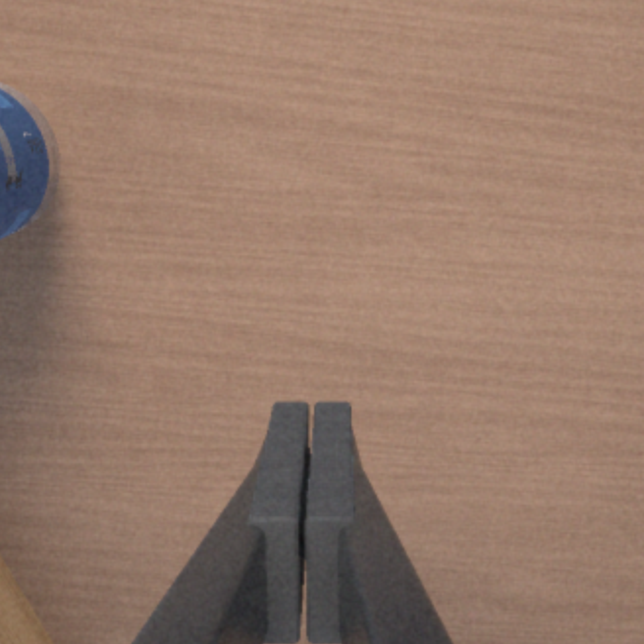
If I'm looking through this camera, how far away is the point at [277, 322] in centimeters? A rough figure will do.
37 centimetres.
Which is closer to where the photo was taken from, the point at [160, 542] or the point at [8, 146]?
The point at [8, 146].
Quick one: depth of the point at [77, 46] in centimeters? A rough figure will do.
34 centimetres.
What's the as-the-crow-flies distance from the point at [107, 582] to the point at [77, 46] in centimeters? A rough figure will do.
23 centimetres.
At what distance from the camera does the point at [107, 582] appear in centimeters? A rough figure will do.
40 centimetres.
In the actual world, the point at [160, 542] is how far from the point at [277, 322] in centimeters? A rough figure will do.
12 centimetres.
